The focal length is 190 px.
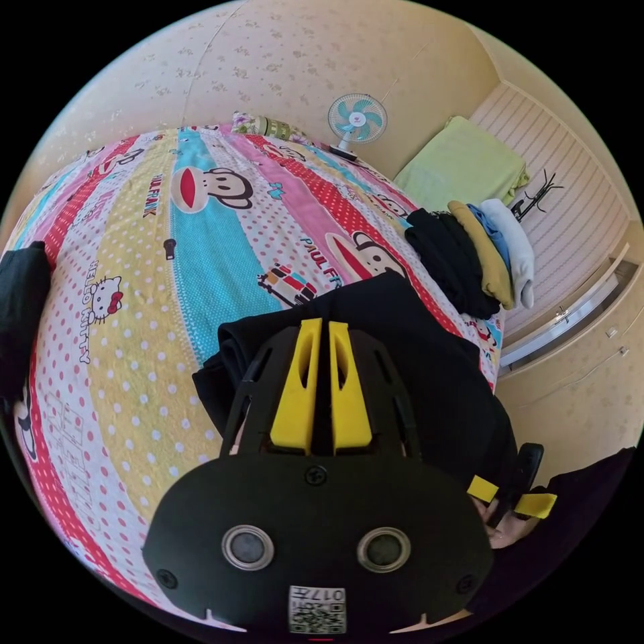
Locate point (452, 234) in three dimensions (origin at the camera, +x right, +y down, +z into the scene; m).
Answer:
(0.415, -0.307, 0.490)

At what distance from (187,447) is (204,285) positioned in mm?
176

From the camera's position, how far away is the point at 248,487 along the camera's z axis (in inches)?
1.62

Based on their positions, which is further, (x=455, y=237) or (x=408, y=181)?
(x=408, y=181)

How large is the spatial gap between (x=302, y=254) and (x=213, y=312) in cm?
18.4

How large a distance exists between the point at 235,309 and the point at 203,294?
1.74 inches

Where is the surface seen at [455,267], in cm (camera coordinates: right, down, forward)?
(37.9, -17.6, 45.9)

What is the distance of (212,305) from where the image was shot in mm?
190

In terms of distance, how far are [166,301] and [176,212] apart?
19.3 centimetres

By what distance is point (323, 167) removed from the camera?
2.219 ft

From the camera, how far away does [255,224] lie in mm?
293

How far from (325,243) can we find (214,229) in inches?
8.14

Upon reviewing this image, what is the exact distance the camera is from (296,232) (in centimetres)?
33.2

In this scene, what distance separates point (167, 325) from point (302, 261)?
21.9 centimetres

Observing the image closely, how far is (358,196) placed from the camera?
56.2cm

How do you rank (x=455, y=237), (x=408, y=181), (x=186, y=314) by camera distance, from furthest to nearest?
(x=408, y=181) → (x=455, y=237) → (x=186, y=314)

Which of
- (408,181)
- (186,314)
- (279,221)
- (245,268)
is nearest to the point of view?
(186,314)

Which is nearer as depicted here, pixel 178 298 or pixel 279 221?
pixel 178 298

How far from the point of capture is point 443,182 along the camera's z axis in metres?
1.443

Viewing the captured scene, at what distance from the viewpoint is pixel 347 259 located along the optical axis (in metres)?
0.354

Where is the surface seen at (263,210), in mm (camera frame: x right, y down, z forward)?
(-124, -235, 325)

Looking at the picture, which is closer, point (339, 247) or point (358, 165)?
point (339, 247)

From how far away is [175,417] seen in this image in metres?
0.122
